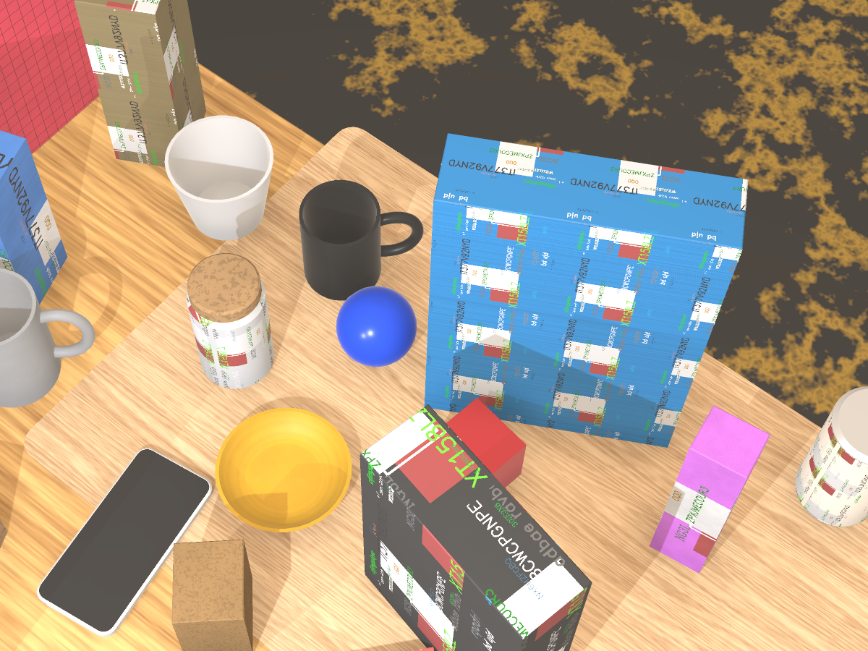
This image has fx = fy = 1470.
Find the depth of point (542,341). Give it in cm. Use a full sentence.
Seen from the camera, point (542,341) lies at a depth of 108.9 cm.
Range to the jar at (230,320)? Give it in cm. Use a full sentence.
The estimated depth of the jar at (230,320) from the camera is 112.3 cm.
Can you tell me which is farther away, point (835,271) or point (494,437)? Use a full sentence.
Of point (835,271) and point (494,437), the one sitting further away is point (835,271).
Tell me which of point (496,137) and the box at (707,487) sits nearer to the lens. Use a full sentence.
Of the box at (707,487) and point (496,137), the one nearer the lens is the box at (707,487).
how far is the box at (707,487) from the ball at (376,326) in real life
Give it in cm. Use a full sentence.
The 3D distance between the ball at (376,326) and the box at (707,487) comes to 30.2 cm.
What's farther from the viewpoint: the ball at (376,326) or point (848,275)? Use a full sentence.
Between point (848,275) and the ball at (376,326), the one that lies farther from the camera is point (848,275).
